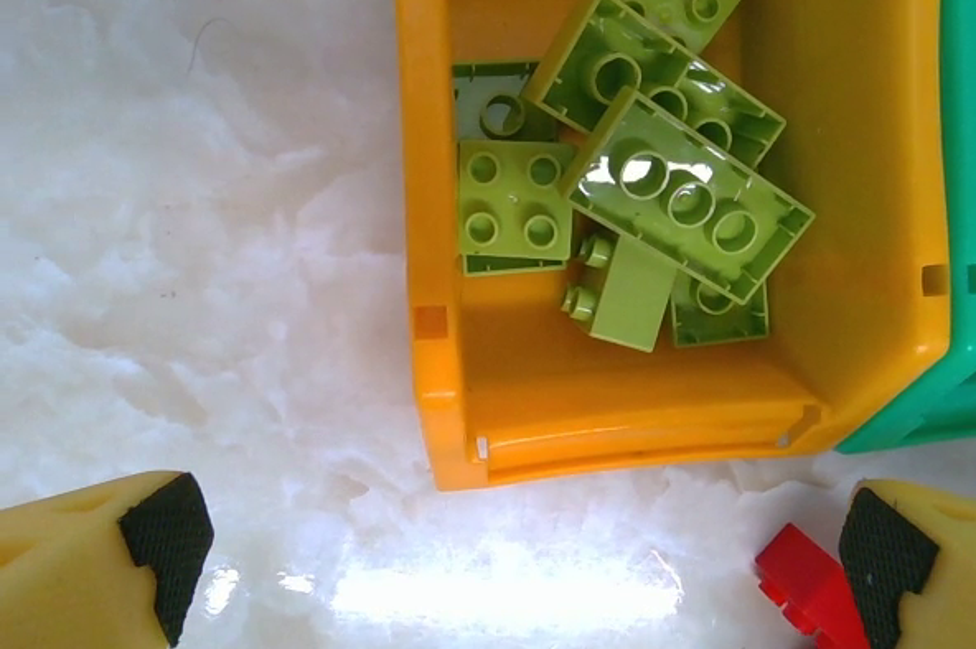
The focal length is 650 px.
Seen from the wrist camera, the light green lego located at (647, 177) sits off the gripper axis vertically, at 2 cm up.
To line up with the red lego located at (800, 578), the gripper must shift right.
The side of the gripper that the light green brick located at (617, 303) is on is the right.
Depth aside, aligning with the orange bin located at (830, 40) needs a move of 8 cm right and 5 cm up.
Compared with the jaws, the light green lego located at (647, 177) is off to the right.
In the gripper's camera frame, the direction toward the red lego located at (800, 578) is down.
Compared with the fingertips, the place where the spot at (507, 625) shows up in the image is lower.
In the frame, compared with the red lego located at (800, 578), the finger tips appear higher.
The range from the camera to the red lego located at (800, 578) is 21 cm.
